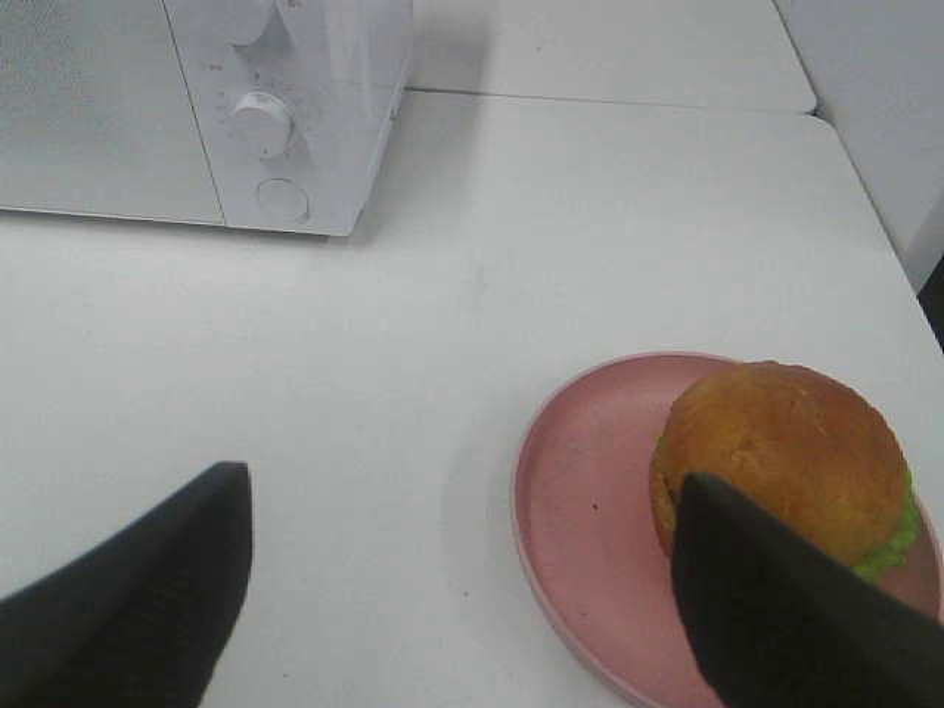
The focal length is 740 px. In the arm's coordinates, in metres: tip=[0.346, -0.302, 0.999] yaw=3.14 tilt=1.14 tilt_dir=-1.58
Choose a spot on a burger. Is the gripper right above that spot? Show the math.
Burger: at (782, 459)
Where the gripper would land: below the image
Error right in the image ≈ 0.132 m
Error up in the image ≈ 0.107 m
Image right, in the arm's axes = (cos(yaw), sin(yaw)) = (cos(3.14), sin(3.14)) = (-1.000, 0.002)
Image up, in the arm's axes = (-sin(yaw), cos(yaw)) = (-0.002, -1.000)
Move = error right × image right + error up × image up = 0.132 × (-1.000, 0.002) + 0.107 × (-0.002, -1.000) = (-0.132, -0.107) m
New position = tip + move = (0.346, -0.302) + (-0.132, -0.107) = (0.214, -0.409) m
Distance to move = √((-0.132)² + (-0.107)²) = 0.170 m
Lined up (within 0.02 m)? 0.170 ≥ 0.02, so no
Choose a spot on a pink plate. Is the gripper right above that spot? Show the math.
Pink plate: at (590, 516)
Where the gripper would land: below the image
Error right in the image ≈ 0.073 m
Error up in the image ≈ 0.137 m
Image right, in the arm's axes = (cos(yaw), sin(yaw)) = (cos(3.14), sin(3.14)) = (-1.000, 0.002)
Image up, in the arm's axes = (-sin(yaw), cos(yaw)) = (-0.002, -1.000)
Move = error right × image right + error up × image up = 0.073 × (-1.000, 0.002) + 0.137 × (-0.002, -1.000) = (-0.073, -0.137) m
New position = tip + move = (0.346, -0.302) + (-0.073, -0.137) = (0.273, -0.439) m
Distance to move = √((-0.073)² + (-0.137)²) = 0.155 m
Lined up (within 0.02 m)? 0.155 ≥ 0.02, so no
